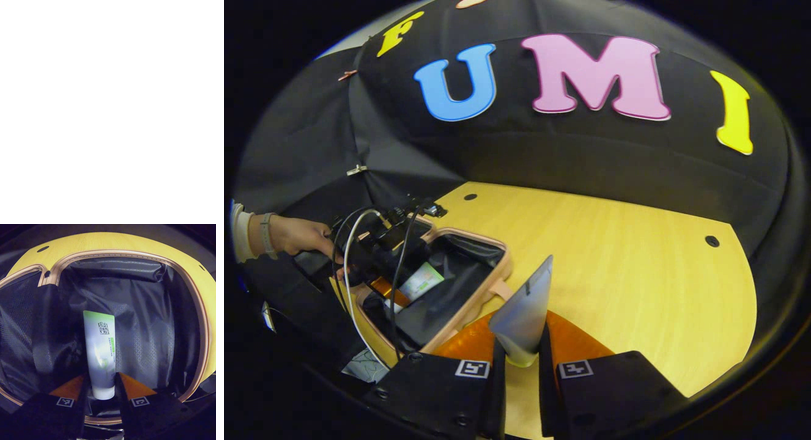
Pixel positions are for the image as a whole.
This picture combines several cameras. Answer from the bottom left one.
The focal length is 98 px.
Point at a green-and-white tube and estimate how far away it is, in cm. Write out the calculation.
Location: (99, 348)
Edge pixels: (86, 355), (115, 354)
Size in pixels = √((115 - 86)² + (355 - 354)²) = 29 px
Real size ≈ 3.4 cm
Depth = focal length × real size / size in pixels = 98 × 3.4 / 29 = 11.5 cm
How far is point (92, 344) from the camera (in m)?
0.108
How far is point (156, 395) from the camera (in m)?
0.067
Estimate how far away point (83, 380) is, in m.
0.113
